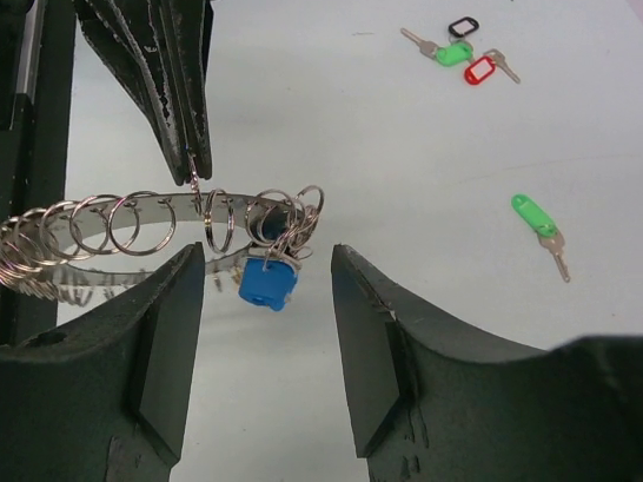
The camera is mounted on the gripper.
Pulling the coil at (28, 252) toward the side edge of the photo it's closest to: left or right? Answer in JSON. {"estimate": "left"}
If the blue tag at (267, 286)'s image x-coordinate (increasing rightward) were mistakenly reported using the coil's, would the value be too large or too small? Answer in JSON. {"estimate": "too small"}
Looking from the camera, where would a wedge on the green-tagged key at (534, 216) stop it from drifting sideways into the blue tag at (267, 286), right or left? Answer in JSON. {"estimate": "left"}
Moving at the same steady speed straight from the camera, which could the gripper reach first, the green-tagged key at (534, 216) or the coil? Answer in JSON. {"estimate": "the coil"}
